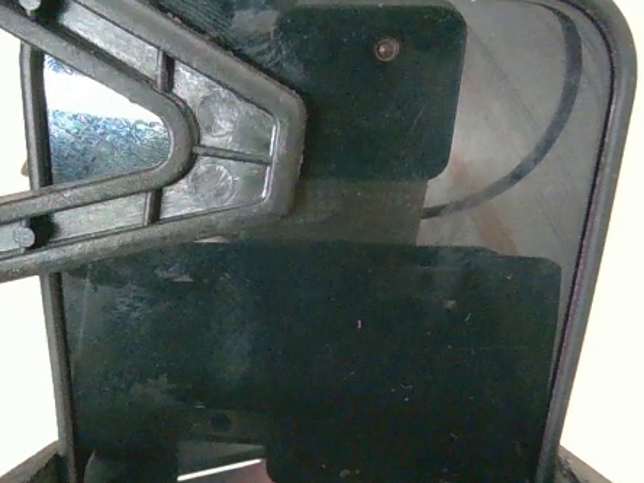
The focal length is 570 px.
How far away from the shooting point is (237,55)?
0.070 metres

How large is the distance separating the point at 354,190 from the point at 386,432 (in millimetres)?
34

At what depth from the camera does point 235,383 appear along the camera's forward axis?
0.079m

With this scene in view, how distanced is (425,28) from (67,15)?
0.043 metres

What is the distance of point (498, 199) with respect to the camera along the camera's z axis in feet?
0.238

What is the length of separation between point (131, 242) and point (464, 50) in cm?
4.7

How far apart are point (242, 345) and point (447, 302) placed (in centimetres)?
2.8

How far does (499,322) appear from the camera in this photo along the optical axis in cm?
7.6

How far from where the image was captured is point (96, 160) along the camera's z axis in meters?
0.073

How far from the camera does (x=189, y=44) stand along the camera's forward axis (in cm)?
6.9

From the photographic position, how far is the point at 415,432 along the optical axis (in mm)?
80

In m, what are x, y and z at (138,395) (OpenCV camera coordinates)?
(-0.026, 0.022, 0.079)

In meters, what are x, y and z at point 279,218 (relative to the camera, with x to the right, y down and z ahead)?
(-0.005, -0.003, 0.073)

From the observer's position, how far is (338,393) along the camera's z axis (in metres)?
0.079

